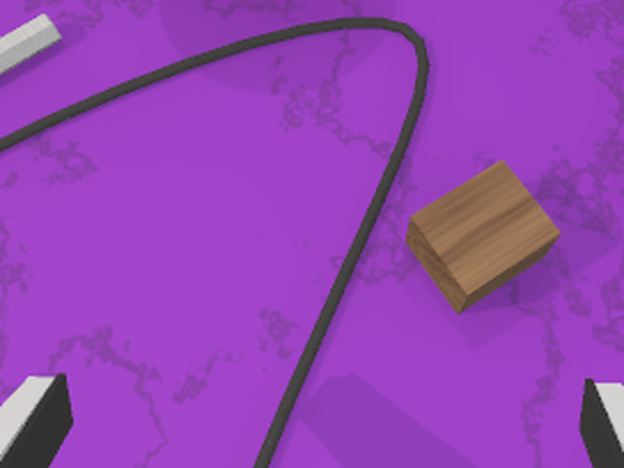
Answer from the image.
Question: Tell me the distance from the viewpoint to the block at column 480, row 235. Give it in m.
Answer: Around 0.206 m.

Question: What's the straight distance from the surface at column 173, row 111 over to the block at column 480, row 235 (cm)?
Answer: Estimated: 10.3 cm.

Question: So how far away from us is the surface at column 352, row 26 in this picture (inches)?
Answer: About 9.9 in from the camera.

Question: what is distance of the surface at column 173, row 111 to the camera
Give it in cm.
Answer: It's roughly 24.6 cm from the lens.

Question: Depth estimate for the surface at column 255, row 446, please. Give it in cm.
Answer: Around 21.1 cm.

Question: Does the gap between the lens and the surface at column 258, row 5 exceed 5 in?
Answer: yes

